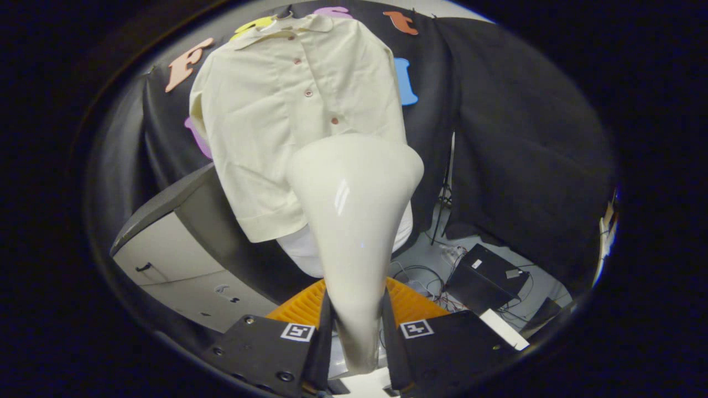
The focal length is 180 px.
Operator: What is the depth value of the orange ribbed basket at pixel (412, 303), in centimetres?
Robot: 9.4 cm
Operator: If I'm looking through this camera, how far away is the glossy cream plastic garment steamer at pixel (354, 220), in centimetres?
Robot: 10.6 cm
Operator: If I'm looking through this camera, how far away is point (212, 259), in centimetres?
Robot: 23.5 cm
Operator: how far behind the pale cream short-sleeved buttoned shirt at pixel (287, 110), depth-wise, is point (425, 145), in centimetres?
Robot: 53.4 cm
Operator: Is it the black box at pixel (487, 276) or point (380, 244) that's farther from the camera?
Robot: The black box at pixel (487, 276)
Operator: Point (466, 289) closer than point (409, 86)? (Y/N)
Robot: N
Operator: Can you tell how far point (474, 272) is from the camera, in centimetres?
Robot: 64.4 cm
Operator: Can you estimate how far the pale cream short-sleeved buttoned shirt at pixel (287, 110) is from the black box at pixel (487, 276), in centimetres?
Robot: 95.1 cm
